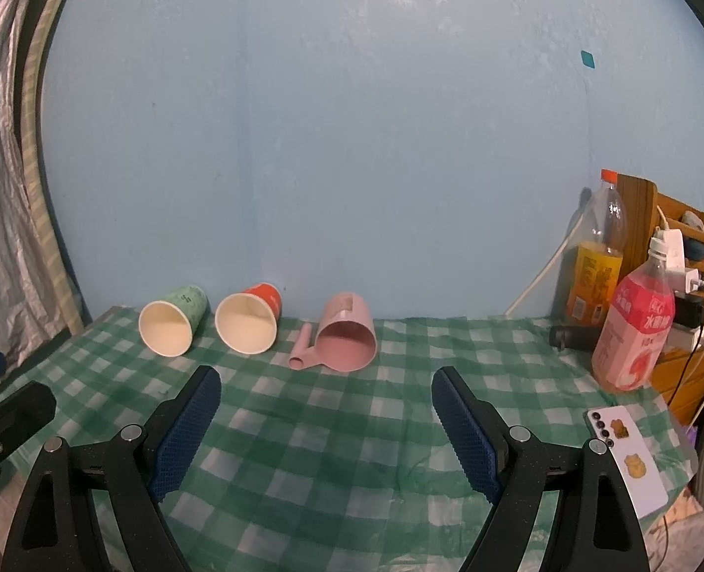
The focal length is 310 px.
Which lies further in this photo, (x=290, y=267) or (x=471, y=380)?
(x=290, y=267)

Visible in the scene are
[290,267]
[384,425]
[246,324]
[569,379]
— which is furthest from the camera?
[290,267]

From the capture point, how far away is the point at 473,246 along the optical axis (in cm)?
44.2

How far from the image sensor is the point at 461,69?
0.34m

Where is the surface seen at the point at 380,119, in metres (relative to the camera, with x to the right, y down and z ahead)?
(0.042, -0.230, 0.379)

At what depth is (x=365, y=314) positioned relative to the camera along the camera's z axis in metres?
0.38

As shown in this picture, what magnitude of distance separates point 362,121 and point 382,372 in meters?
0.34

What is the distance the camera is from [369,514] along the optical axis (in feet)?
0.63

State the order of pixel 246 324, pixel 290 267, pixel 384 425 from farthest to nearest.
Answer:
pixel 290 267 → pixel 246 324 → pixel 384 425

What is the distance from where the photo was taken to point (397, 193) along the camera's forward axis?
420mm

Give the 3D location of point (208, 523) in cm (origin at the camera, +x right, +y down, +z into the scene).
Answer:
(-11.1, 19.1, 17.0)

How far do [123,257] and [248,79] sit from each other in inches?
16.25

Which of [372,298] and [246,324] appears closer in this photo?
[246,324]

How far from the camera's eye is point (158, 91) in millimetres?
361

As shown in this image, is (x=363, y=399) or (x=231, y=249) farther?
(x=231, y=249)

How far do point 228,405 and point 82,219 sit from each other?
0.54m

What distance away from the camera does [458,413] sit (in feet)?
0.29

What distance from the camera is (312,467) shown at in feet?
0.78

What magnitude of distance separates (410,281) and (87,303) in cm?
73.8

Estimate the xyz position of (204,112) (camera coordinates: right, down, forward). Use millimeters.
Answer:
(-223, -271, 380)

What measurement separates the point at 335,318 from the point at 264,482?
0.648 feet

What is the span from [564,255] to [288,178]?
0.47 metres

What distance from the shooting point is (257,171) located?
0.42 metres
